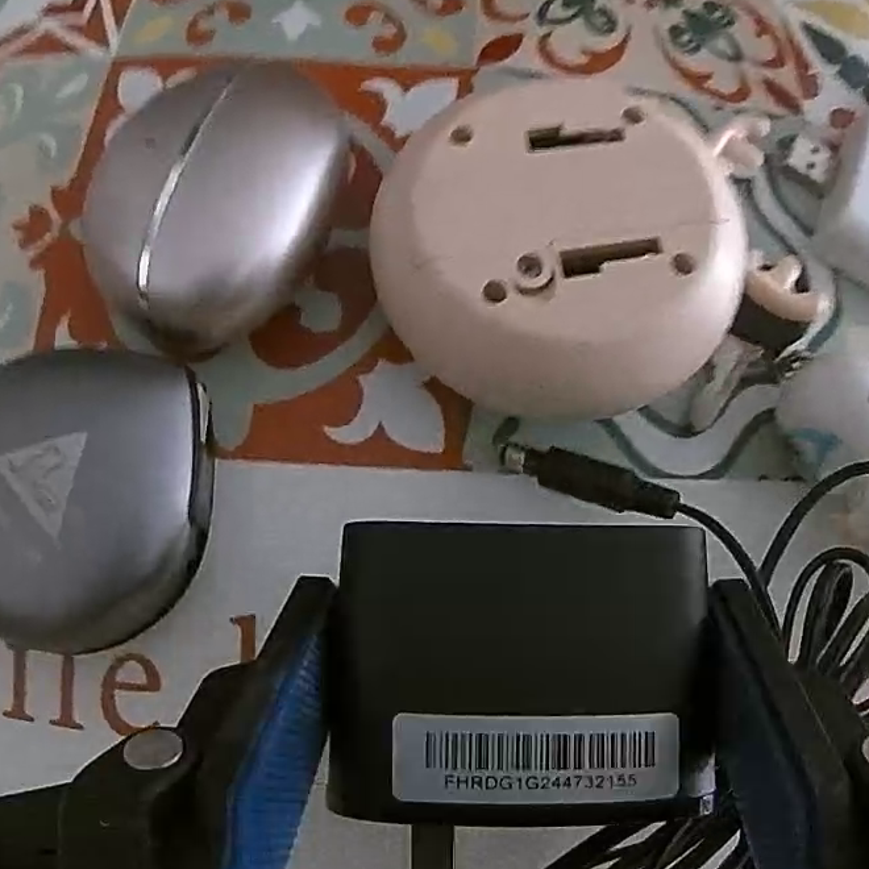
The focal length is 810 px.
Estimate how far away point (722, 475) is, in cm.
16.7
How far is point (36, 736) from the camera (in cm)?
12.5
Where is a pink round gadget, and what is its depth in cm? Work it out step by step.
Pixel: (554, 237)
Edges: (371, 225), (744, 270)
Size in the image = sqrt((744 - 371)^2 + (270 - 225)^2) = 376 px
Real size: about 6.8 cm
Depth = focal length * real size / size in the image = 810 * 6.8 / 376 = 14.6 cm
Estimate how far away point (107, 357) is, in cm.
12.8
